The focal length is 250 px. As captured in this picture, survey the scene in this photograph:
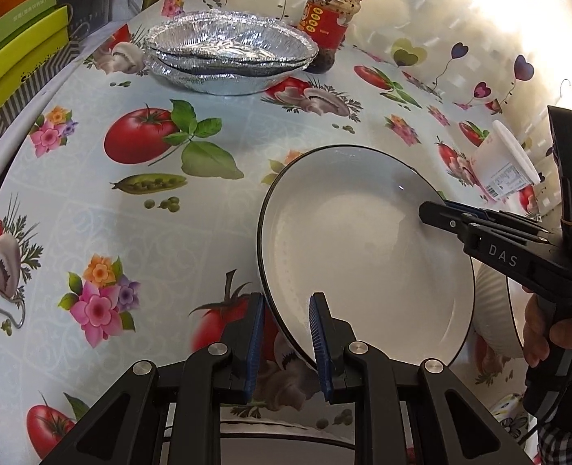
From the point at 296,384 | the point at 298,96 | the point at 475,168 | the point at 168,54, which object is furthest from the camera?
the point at 475,168

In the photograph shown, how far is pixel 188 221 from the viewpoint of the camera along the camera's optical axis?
154 millimetres

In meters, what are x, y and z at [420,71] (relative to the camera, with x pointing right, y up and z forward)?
(0.280, 0.336, 0.385)

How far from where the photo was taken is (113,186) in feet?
0.487

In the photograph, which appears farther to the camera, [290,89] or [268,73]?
[290,89]

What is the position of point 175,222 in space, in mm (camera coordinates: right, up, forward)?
(-72, 7, 152)

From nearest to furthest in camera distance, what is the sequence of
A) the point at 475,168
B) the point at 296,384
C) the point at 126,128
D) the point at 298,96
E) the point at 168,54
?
the point at 296,384 → the point at 168,54 → the point at 126,128 → the point at 298,96 → the point at 475,168

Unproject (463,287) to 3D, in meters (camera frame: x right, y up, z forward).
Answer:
(0.139, -0.042, 0.156)

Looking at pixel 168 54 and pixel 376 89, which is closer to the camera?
pixel 168 54

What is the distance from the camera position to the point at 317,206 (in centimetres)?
16.6

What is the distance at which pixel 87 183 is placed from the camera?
0.143 m

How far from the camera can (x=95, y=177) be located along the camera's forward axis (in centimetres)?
14.7

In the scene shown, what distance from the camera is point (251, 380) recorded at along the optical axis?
68 mm

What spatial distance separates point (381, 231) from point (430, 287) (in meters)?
0.059

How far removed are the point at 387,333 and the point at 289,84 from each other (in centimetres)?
26.7

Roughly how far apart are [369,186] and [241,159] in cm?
10.1

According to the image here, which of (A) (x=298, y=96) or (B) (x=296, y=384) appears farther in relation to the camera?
(A) (x=298, y=96)

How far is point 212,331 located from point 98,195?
12.5cm

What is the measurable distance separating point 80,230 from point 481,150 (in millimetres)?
484

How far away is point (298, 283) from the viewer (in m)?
0.140

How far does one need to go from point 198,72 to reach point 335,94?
0.565 feet

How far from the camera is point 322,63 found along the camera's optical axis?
0.270m

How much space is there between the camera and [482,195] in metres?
0.288
